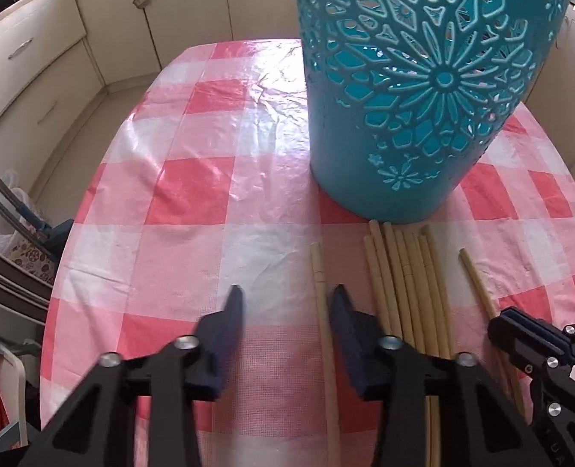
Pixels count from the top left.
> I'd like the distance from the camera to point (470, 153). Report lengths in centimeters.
9.0 centimeters
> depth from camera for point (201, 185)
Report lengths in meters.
0.163 meters
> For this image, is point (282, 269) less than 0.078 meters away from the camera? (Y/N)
N
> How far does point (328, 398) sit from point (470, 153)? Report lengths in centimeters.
12.6 centimeters
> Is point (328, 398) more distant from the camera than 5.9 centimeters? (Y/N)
Y
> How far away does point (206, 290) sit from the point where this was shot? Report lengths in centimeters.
13.0 centimeters
